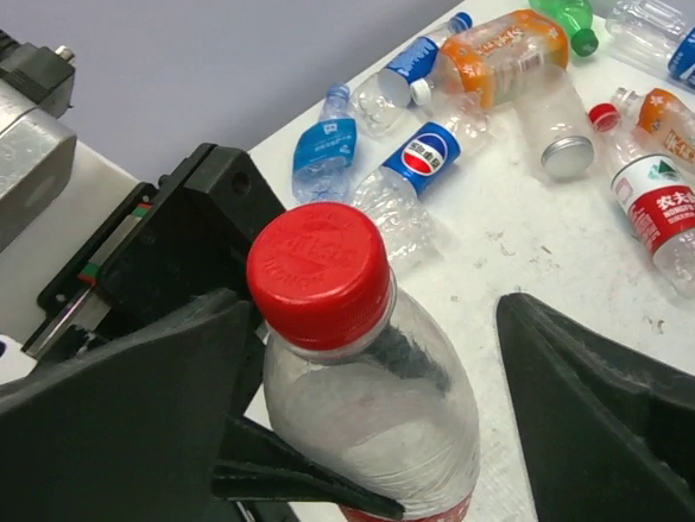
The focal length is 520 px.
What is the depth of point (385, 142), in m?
0.667
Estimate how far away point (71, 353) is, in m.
0.141
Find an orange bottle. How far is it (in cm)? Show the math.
Pixel: (490, 55)
Edge pixels: (414, 95), (565, 34)
Span in pixels = sqrt((565 - 414)**2 + (95 - 34)**2) = 163 px
Real span ~ 19.5 cm
Distance = focal length * real span / span in pixels = 520 * 19.5 / 163 = 62.2 cm
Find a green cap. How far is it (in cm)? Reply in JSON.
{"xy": [585, 41], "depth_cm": 65.6}
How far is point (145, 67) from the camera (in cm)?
59.7
